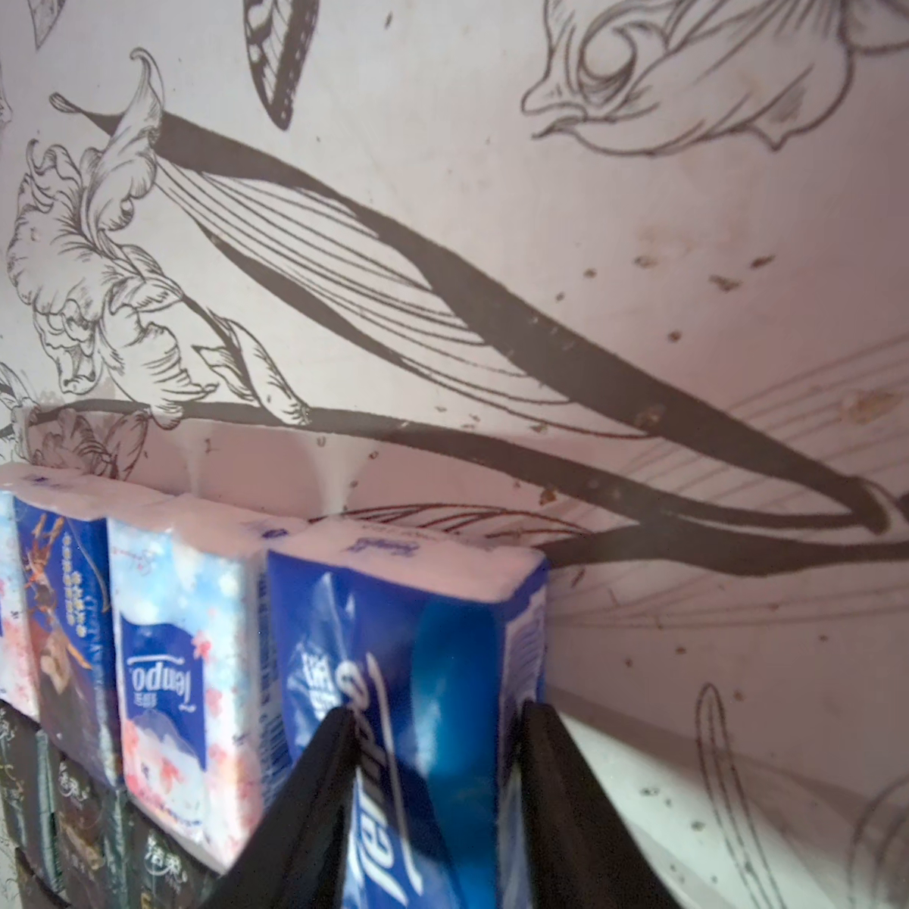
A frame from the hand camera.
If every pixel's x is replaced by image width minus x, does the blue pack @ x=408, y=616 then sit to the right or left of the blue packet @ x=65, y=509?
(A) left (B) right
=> A
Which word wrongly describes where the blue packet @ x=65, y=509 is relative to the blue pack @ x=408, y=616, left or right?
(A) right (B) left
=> A
